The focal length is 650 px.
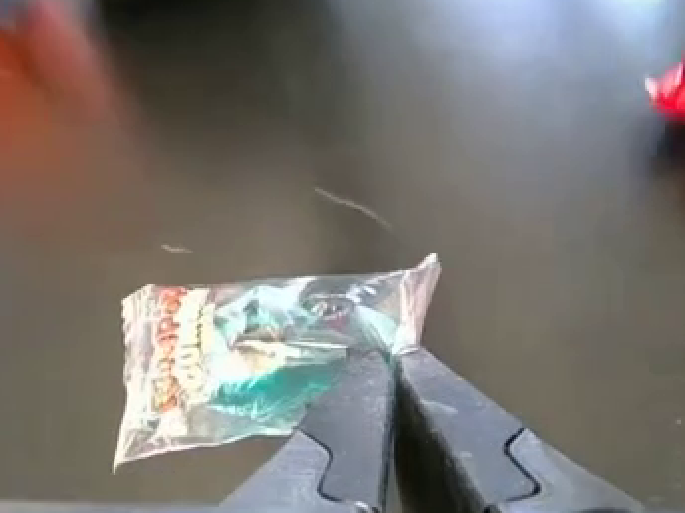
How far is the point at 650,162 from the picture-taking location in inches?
8.27

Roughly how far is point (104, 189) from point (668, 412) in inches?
8.43

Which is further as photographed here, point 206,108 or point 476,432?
point 206,108

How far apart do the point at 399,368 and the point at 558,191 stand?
13.8 centimetres

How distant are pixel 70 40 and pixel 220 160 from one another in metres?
0.130

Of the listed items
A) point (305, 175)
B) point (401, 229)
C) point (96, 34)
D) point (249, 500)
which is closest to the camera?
point (249, 500)

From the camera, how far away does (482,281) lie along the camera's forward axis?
202mm

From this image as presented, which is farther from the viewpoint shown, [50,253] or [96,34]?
[96,34]

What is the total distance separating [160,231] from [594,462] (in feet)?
0.543

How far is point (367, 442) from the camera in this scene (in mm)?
71

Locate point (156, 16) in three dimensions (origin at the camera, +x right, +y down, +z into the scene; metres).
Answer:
(-0.091, -0.117, 0.310)

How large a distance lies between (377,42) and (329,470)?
22.9cm

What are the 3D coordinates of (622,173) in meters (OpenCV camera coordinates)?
(0.089, -0.026, 0.210)

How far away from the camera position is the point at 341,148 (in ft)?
0.795

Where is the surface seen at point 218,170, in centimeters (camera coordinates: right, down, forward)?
(-4.9, -3.4, 25.1)

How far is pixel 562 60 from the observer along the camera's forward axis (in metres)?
0.239

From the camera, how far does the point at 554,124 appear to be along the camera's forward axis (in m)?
0.225

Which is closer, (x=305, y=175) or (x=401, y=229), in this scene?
(x=401, y=229)

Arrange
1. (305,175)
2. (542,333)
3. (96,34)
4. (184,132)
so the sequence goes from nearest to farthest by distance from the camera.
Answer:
(542,333), (305,175), (184,132), (96,34)

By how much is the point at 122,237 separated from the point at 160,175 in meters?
0.030

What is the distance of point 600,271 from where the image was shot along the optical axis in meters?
0.195

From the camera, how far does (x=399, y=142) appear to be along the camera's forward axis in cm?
23.7

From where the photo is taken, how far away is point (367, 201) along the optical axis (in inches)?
8.95
